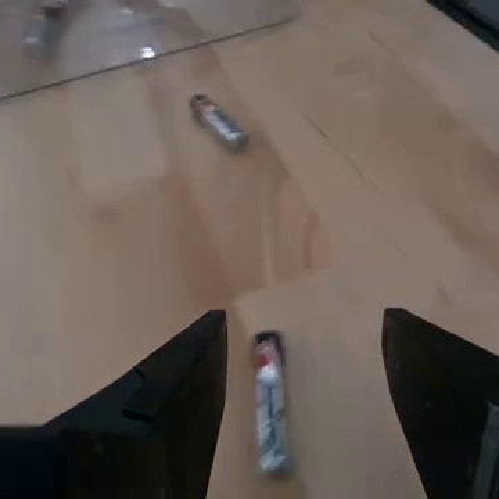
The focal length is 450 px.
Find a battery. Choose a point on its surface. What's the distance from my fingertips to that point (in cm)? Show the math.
Where the fingertips would meet: at (298, 332), depth ≈ 11.0 cm
Battery: at (268, 406), depth ≈ 13.9 cm
Forward = object depth − fingertip depth = 13.9 − 11.0 = 2.9 cm
Right of the fingertips ≈ -0.7 cm
Down from the fingertips ≈ 2.9 cm
Distance = √(forward² + right² + down²) = √(2.9² + (-0.7)² + 2.9²) = 4.2 cm
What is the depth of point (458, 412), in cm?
7.2
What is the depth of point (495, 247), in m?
0.176
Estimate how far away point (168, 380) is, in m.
0.070
